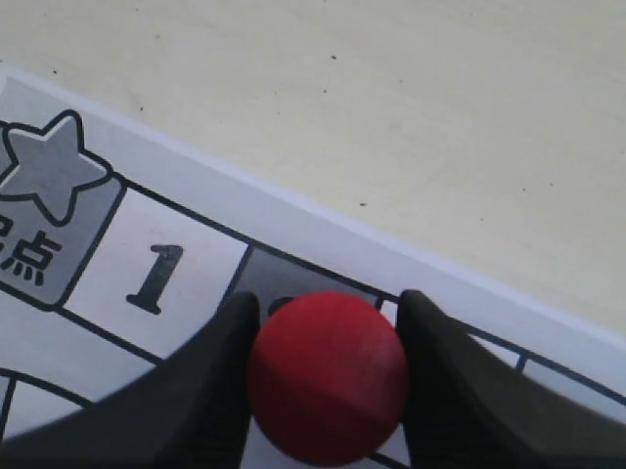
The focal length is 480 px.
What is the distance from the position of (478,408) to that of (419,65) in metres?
0.132

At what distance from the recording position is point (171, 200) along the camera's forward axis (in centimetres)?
16.2

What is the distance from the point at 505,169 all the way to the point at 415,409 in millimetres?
94

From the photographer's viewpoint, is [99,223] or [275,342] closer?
[275,342]

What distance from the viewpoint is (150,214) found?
16.2 centimetres

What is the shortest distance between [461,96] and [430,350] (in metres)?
0.108

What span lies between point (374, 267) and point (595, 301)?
2.75 inches

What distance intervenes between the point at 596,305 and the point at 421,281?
0.055m

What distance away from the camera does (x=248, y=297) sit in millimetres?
114

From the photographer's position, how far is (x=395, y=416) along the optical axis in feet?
0.319

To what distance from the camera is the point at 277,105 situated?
16.9cm

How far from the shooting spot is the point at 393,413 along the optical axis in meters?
0.097

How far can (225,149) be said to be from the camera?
0.166 metres

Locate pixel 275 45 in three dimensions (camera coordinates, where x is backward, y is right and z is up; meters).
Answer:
(-0.174, -0.013, 0.061)

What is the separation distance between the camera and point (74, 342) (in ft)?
0.502

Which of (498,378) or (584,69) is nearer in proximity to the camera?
(498,378)

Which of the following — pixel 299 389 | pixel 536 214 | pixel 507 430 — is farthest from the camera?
pixel 536 214

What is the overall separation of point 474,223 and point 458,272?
0.68 inches

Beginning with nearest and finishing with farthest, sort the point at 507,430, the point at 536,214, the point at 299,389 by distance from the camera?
the point at 507,430 → the point at 299,389 → the point at 536,214

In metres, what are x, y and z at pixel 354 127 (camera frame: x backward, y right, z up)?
(-0.167, 0.015, 0.030)

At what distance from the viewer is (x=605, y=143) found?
0.165 metres

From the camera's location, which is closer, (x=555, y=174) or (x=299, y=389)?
(x=299, y=389)

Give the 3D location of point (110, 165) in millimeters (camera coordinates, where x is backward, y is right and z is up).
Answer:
(-165, -69, 17)
